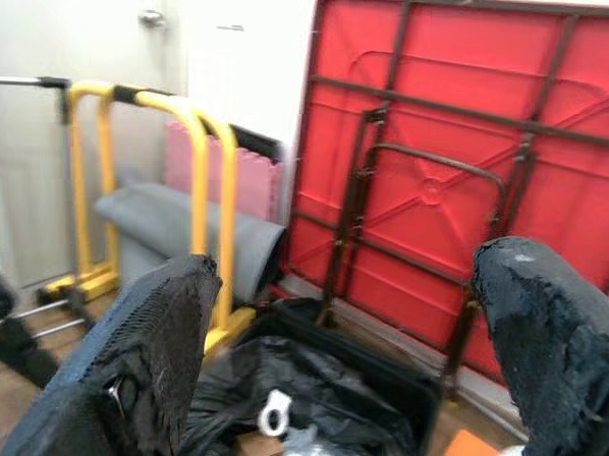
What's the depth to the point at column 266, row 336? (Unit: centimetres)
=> 103.8 centimetres
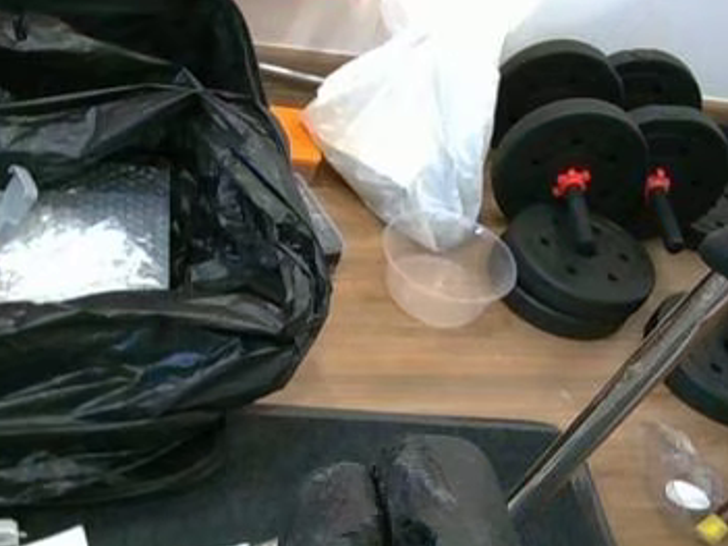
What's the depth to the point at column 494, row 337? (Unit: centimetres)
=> 102.4 centimetres
